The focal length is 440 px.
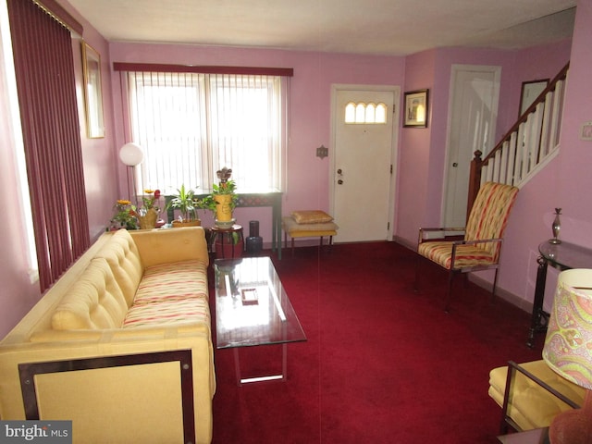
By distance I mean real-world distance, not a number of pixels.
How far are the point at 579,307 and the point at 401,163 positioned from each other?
4.97 metres

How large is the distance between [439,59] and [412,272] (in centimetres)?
257

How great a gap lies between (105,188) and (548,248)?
4.11 m

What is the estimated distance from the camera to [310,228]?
537cm

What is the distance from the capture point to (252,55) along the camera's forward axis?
213 inches

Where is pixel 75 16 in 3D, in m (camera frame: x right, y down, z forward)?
(-1.85, -1.73, 3.66)

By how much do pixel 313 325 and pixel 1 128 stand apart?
8.39 feet

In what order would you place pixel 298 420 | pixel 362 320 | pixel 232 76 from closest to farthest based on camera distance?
1. pixel 298 420
2. pixel 362 320
3. pixel 232 76

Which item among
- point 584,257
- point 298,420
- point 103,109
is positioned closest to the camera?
point 298,420

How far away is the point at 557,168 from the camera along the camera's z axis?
359 centimetres

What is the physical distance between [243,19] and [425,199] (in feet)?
10.1

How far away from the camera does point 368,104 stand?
592cm

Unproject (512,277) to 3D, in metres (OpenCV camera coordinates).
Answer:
(2.05, 0.52, 4.13)

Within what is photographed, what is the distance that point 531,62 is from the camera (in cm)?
552

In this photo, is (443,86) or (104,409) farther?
(443,86)

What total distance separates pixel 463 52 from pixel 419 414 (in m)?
4.42

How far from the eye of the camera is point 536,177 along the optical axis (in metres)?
3.81

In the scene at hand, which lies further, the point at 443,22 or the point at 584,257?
the point at 443,22

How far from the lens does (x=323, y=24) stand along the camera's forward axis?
4137 millimetres

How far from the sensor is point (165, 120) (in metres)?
5.30

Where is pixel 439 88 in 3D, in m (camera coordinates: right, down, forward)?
(1.75, -1.63, 5.33)

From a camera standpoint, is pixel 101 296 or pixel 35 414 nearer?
pixel 35 414

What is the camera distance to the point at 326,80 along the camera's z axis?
5715 mm
